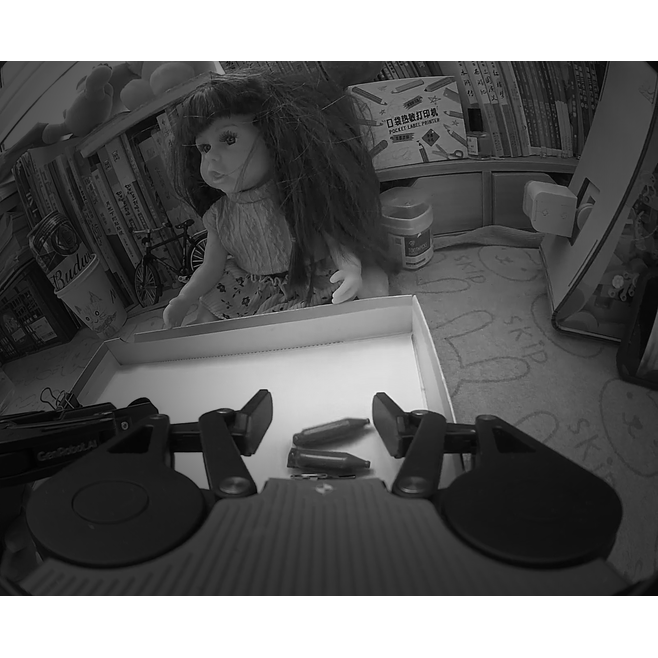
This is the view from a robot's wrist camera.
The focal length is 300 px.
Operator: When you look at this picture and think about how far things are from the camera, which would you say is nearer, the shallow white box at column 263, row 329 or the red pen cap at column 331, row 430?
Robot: red pen cap
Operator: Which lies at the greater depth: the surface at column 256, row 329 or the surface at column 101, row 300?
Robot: surface at column 101, row 300
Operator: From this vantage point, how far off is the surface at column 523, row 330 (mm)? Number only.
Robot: 200
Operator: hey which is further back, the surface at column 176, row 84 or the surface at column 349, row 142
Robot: surface at column 176, row 84
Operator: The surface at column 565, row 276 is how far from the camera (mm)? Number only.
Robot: 171
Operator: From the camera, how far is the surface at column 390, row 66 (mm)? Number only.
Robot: 243
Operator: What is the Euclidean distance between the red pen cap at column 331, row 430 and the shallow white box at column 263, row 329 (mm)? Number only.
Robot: 97
